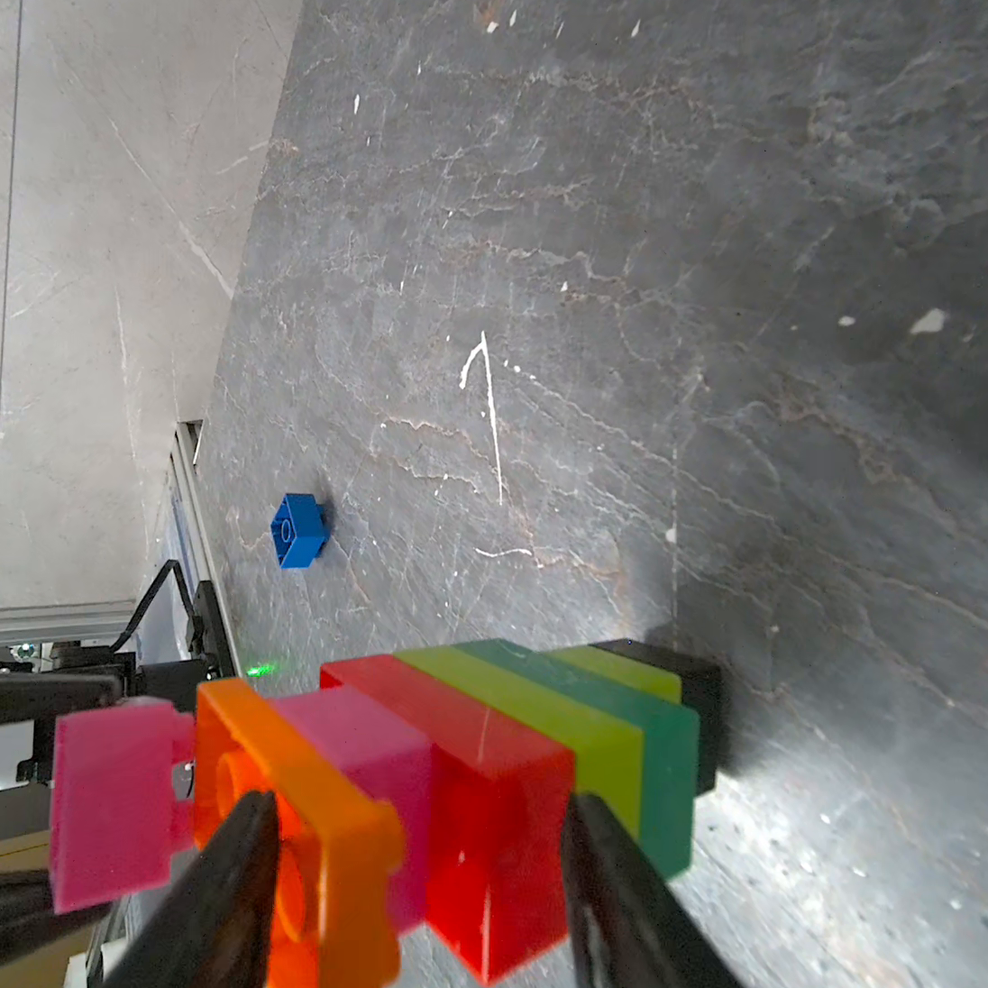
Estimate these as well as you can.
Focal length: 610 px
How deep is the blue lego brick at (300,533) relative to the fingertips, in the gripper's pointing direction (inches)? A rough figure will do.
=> 10 inches.
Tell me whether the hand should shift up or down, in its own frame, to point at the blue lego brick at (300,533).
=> Down.
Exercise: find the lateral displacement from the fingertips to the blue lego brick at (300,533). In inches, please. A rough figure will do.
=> 3 inches to the left.
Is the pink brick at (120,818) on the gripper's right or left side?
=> Left.
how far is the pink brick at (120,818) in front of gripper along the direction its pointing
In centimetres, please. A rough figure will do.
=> 2 centimetres.
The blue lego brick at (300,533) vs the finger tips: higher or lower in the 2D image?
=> In the 2D image, the blue lego brick at (300,533) appears higher than the finger tips.
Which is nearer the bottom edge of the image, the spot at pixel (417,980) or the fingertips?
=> The spot at pixel (417,980) is nearer the bottom of the image than the fingertips.
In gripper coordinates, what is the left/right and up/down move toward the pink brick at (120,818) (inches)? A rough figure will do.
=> 2 inches to the left / 1 inch down.
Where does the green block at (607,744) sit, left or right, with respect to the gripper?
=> Right.
